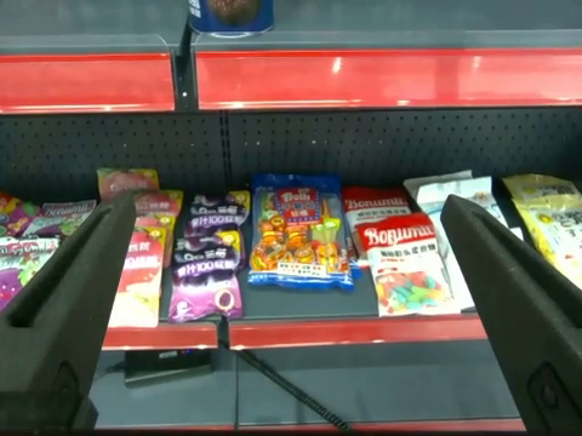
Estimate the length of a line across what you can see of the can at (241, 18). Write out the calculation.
Physical span ≈ 6.2 cm
Opposite edges: (189, 18), (273, 18)
Span in the image = 273 − 189 = 84 px
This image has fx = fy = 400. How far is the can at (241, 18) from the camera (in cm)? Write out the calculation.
Depth = focal length × physical span ÷ span in the image = 400 × 6.2 ÷ 84 = 29.5 cm
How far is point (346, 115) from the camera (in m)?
0.683
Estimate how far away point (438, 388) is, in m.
0.917
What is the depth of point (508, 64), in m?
0.285
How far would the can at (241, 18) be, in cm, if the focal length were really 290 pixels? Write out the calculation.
Depth = focal length × physical span ÷ span in the image = 290 × 6.2 ÷ 84 = 21.4 cm
